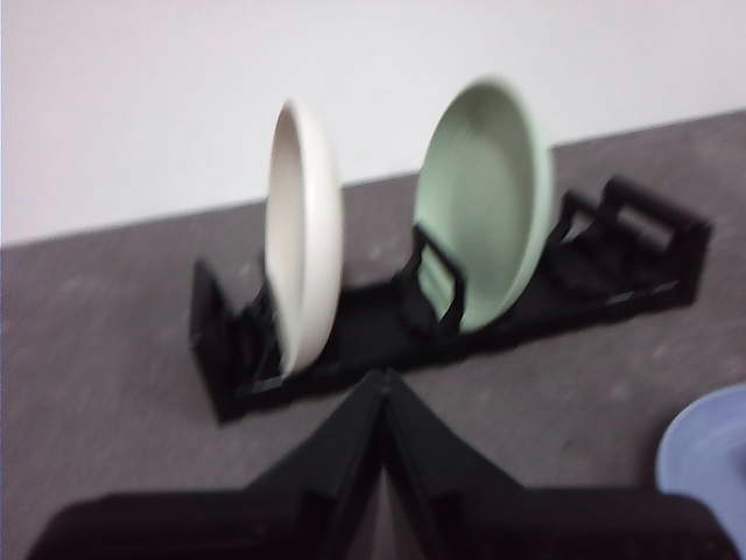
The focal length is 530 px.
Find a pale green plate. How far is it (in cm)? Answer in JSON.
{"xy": [483, 203], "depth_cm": 43.3}
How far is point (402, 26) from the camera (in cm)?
67.8
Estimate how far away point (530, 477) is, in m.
0.322
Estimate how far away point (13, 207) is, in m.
0.661
